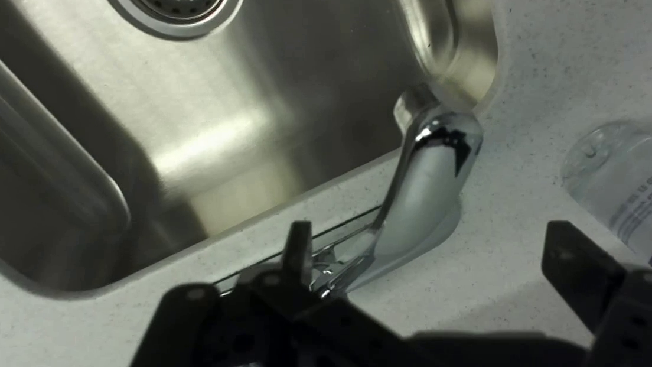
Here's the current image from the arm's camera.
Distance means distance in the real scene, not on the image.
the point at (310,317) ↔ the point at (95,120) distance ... 40.2 centimeters.
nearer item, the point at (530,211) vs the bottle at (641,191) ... The bottle at (641,191).
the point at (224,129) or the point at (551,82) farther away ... The point at (224,129).
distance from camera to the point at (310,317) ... 9.3 centimeters.
